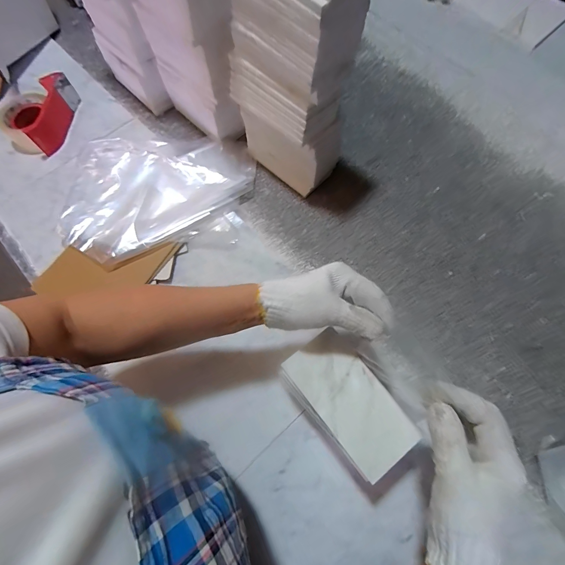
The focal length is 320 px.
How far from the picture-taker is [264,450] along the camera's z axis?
16.68 inches

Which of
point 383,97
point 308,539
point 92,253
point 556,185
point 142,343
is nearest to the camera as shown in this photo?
point 142,343

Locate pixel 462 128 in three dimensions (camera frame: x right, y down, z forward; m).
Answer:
(0.353, -0.302, 0.635)

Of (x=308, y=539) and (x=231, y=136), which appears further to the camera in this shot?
(x=231, y=136)

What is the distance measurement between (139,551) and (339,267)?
258mm

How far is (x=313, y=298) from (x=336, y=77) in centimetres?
29.1

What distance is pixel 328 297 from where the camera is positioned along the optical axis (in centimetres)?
31.6

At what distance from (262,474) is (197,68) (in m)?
0.585

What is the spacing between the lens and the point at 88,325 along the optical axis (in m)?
0.302

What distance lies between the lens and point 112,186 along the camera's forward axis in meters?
0.547

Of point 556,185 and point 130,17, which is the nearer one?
point 130,17

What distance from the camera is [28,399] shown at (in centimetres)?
18.3

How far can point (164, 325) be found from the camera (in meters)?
0.328

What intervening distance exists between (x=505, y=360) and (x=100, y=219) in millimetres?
659

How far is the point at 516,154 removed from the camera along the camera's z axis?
0.606 m

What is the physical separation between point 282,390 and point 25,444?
322 mm

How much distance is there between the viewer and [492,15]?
0.745 m

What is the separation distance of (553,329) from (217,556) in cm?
54.5

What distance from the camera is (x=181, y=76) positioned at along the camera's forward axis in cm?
54.4

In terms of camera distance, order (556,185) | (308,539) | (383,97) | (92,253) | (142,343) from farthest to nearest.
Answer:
(383,97) > (556,185) > (92,253) > (308,539) > (142,343)

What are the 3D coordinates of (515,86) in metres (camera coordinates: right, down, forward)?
(0.479, -0.403, 0.665)

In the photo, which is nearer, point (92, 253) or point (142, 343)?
point (142, 343)

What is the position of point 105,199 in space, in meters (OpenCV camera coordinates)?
(-0.292, -0.137, 0.536)
